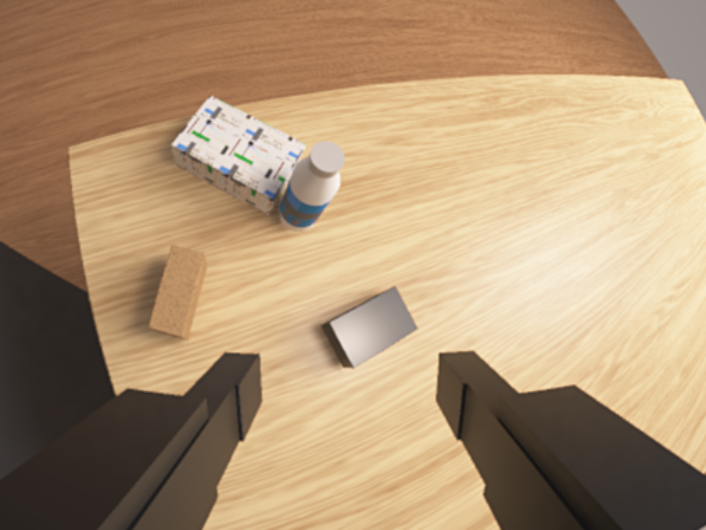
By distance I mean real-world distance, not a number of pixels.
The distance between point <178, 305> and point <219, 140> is 18 centimetres.
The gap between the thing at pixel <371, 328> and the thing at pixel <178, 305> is 13 centimetres.
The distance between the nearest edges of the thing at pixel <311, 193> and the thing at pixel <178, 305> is 10 centimetres.
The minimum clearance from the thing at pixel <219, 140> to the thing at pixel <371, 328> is 14 centimetres.
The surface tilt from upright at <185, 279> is 90 degrees.
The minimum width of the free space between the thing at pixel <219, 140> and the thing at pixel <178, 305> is 9 centimetres.
